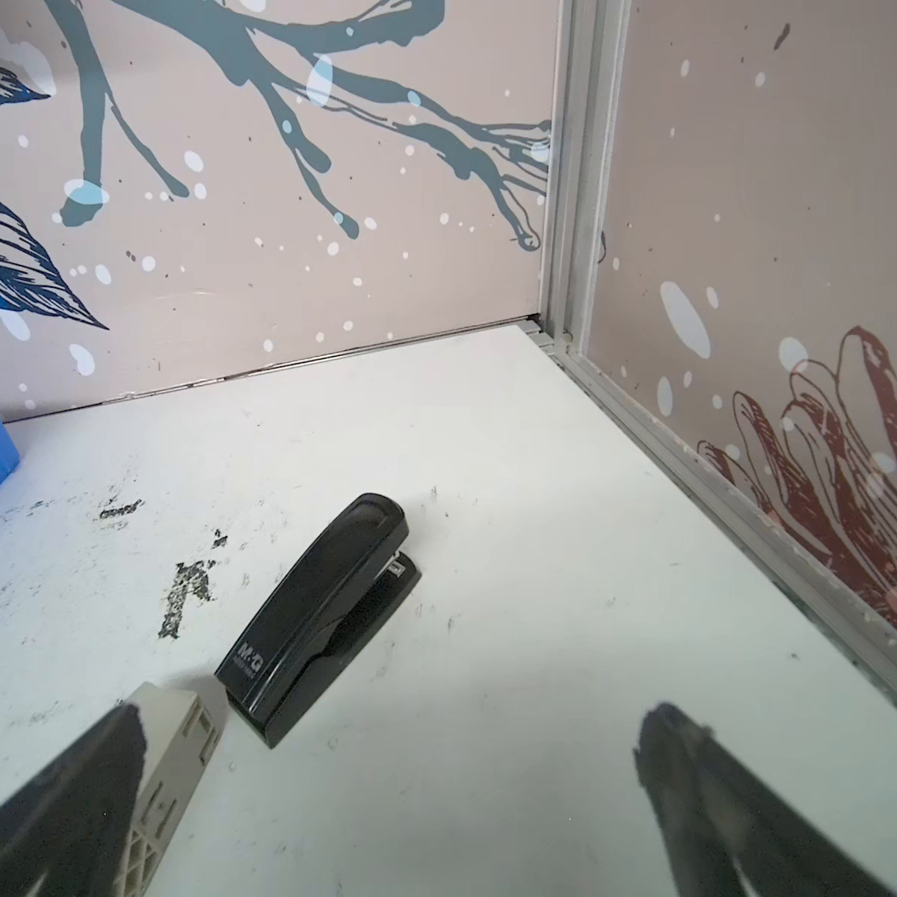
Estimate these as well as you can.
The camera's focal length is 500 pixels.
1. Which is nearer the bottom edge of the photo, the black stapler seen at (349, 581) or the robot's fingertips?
the robot's fingertips
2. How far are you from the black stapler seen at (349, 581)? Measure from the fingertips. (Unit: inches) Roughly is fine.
5 inches
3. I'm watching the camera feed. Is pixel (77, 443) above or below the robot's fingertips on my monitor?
above
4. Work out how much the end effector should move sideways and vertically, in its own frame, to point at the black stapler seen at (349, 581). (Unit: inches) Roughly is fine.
1 inch to the left, then 2 inches down
